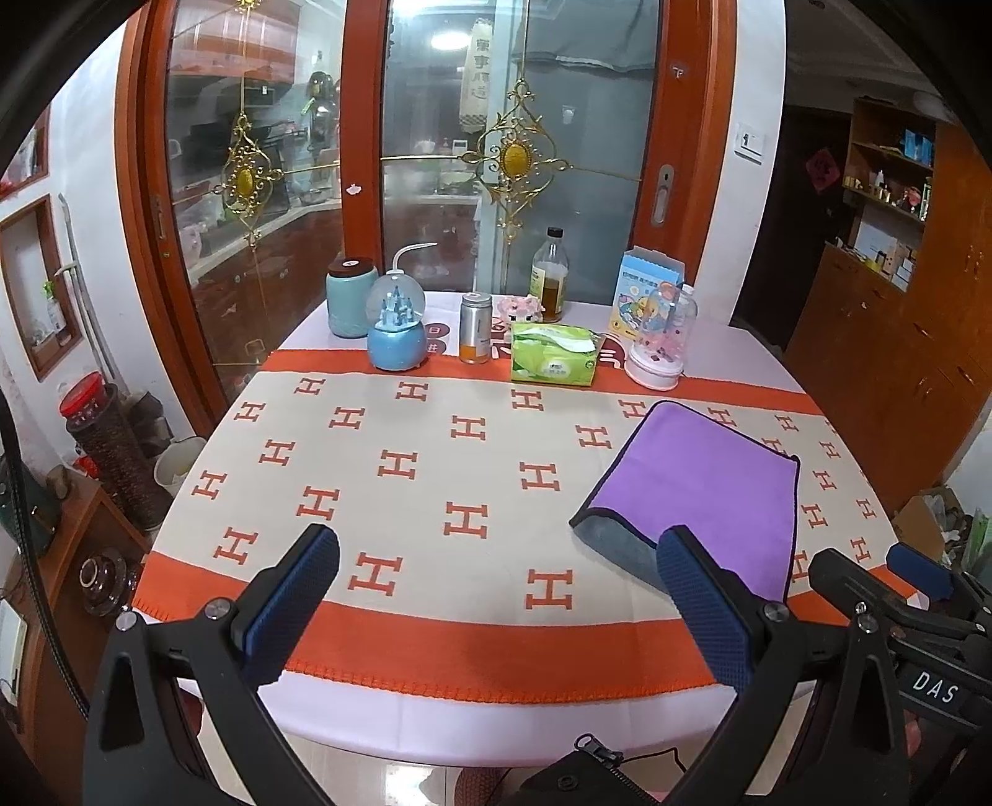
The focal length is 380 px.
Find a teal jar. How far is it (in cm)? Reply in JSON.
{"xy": [352, 297], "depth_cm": 63.4}
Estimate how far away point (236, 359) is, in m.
1.090
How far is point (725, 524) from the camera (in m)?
0.409
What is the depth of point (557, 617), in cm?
32.9
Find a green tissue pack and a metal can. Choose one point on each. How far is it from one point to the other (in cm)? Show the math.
Green tissue pack: at (553, 356), depth ≈ 57.8 cm
Metal can: at (477, 335), depth ≈ 61.4 cm
Difference across the image ≈ 12.6 cm
Depth difference = 61.4 − 57.8 = 3.6 cm
Distance = √(difference across the image² + depth difference²) = √(12.6² + 3.6²) = 13.1 cm
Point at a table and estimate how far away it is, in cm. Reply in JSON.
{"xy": [395, 465], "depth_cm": 46.2}
